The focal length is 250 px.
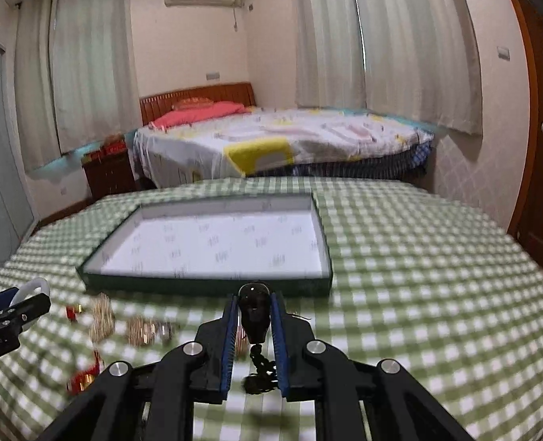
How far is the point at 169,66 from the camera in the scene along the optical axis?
2.092 m

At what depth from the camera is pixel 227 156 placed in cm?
63.0

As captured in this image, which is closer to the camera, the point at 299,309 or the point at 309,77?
the point at 299,309

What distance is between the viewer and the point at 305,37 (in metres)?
1.713

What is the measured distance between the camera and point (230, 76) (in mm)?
2559

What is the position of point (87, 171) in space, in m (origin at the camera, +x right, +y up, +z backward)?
(-1.602, 0.479, -1.674)

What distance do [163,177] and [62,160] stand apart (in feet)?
4.965

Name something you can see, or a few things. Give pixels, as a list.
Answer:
- black bead strand (255,315)
- white bangle (34,285)

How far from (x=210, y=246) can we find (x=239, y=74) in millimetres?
2945

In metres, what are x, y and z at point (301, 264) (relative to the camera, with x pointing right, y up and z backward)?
(0.037, -0.053, -0.295)

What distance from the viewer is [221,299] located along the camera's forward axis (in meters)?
0.250

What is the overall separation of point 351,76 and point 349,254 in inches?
69.02

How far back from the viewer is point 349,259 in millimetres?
300

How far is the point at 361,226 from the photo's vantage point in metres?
0.370

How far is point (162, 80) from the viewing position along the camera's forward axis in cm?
211.5

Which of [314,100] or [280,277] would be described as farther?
[314,100]

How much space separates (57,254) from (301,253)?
0.472 m

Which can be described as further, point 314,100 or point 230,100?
point 230,100
